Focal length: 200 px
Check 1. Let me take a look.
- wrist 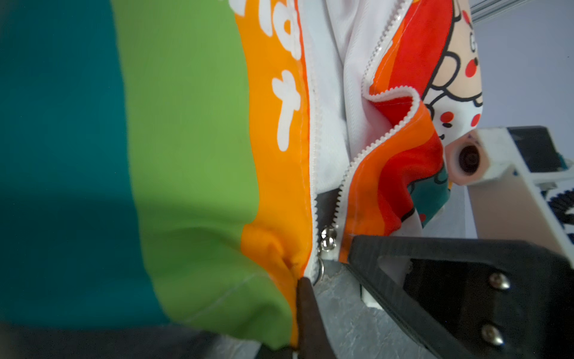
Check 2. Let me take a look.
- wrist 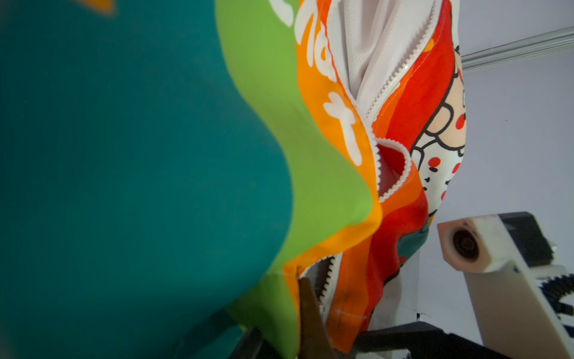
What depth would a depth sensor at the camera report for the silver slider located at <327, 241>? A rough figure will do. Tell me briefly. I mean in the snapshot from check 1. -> 5 inches, roughly.
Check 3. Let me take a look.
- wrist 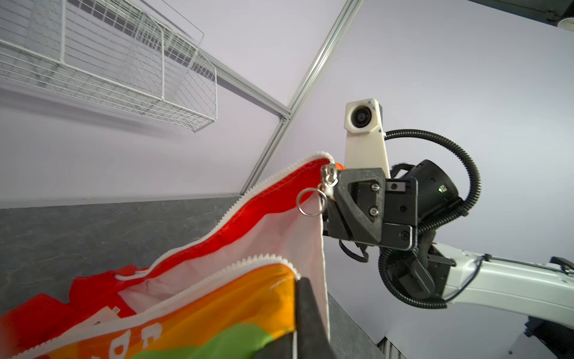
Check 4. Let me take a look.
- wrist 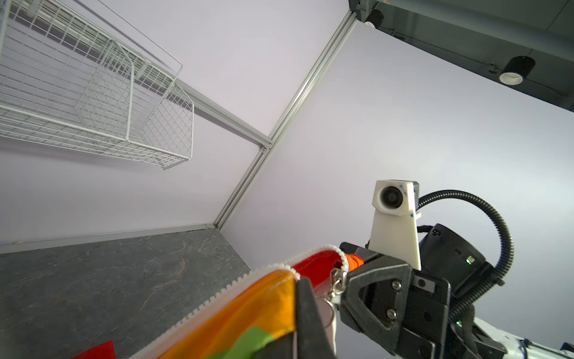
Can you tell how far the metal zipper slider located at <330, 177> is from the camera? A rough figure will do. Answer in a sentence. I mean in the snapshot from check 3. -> The depth is 5 inches.
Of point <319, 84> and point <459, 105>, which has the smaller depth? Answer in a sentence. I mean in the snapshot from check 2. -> Point <319, 84> is in front.
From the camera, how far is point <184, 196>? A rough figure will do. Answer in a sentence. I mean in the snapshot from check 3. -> I'd estimate 26 inches.
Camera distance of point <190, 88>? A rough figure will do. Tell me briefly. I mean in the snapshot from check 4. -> 18 inches.
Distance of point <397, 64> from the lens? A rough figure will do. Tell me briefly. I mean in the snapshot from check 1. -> About 6 inches.
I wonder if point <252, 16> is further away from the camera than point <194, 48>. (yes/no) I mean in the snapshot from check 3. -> yes
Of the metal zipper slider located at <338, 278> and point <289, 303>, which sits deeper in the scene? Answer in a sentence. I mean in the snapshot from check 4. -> It's the metal zipper slider located at <338, 278>.
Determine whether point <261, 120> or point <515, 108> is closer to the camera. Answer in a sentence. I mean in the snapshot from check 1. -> Point <261, 120> is in front.
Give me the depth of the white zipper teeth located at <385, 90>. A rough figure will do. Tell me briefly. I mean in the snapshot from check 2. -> Estimated at 6 inches.
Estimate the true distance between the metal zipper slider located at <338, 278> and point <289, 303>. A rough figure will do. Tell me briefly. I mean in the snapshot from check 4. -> Roughly 3 inches in a straight line.
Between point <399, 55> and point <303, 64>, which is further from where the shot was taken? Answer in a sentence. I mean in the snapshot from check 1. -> Point <399, 55> is the farther one.
